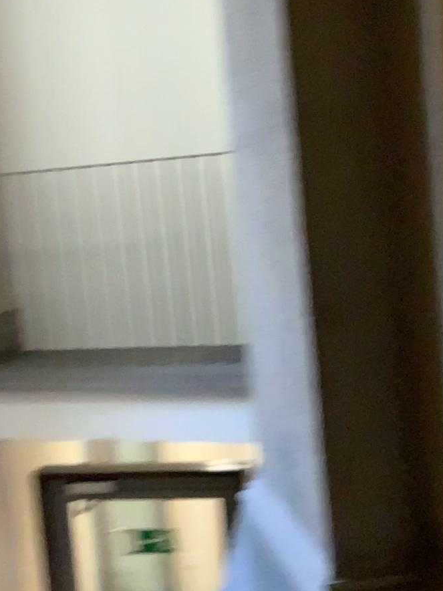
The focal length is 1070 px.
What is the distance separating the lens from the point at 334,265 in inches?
70.8

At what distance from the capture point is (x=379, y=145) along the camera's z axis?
5.87 ft

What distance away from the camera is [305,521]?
1918 mm

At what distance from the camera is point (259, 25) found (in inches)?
71.2

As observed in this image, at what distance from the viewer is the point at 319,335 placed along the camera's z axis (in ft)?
5.92

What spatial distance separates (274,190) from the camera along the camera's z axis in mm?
1874

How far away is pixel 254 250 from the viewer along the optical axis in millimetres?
2049

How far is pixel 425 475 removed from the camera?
183 cm

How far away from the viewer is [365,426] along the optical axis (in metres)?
1.85
